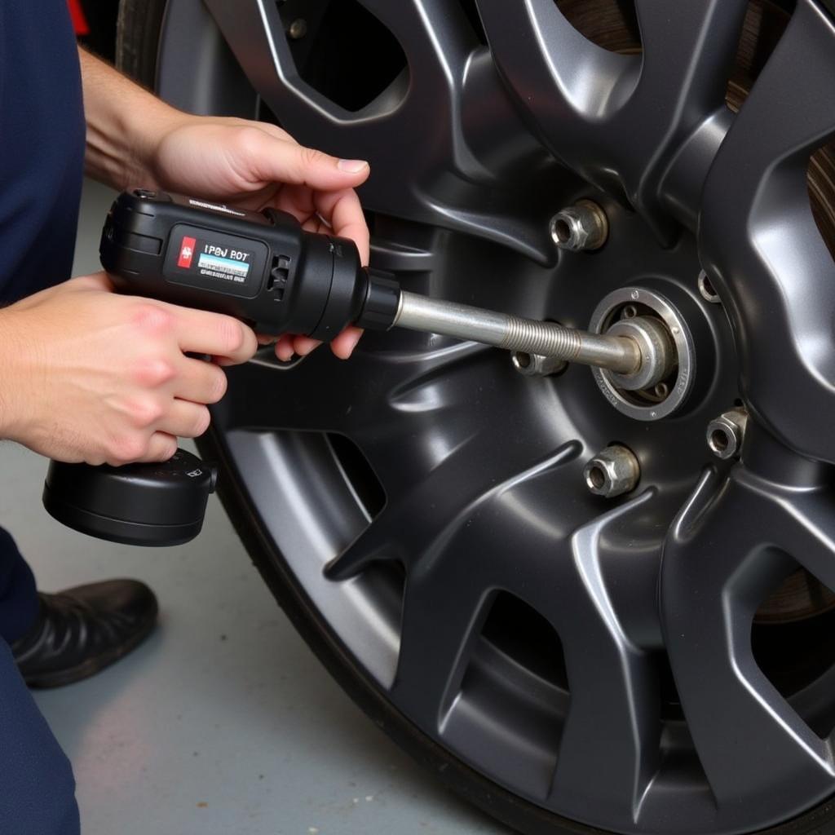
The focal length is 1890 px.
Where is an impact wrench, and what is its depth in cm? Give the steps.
Pixel: (269, 302)
Edges: (52, 465), (649, 323)
Span in the image = sqrt((649 - 52)**2 + (465 - 323)**2) = 614 px
True span ~ 40.9 cm
Distance = focal length * true span / span in the image = 1890 * 40.9 / 614 = 125.9 cm
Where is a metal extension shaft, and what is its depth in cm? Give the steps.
Pixel: (518, 333)
Edges: (397, 309), (639, 359)
Span in the image = sqrt((639 - 397)**2 + (359 - 309)**2) = 247 px
True span ~ 16.8 cm
Distance = focal length * true span / span in the image = 1890 * 16.8 / 247 = 128.6 cm
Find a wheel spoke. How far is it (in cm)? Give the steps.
Pixel: (602, 685)
Edges: (592, 522), (612, 812)
Span in the image = sqrt((612 - 592)**2 + (812 - 522)**2) = 291 px
True span ~ 20.4 cm
Distance = focal length * true span / span in the image = 1890 * 20.4 / 291 = 132.5 cm
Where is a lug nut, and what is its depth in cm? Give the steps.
Pixel: (580, 227)
Edges: (551, 233), (607, 220)
Span in the image = sqrt((607 - 551)**2 + (233 - 220)**2) = 57 px
True span ~ 4.1 cm
Distance = focal length * true span / span in the image = 1890 * 4.1 / 57 = 135.9 cm
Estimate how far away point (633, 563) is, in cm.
130.6
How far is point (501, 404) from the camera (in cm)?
143.3
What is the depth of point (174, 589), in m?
1.817
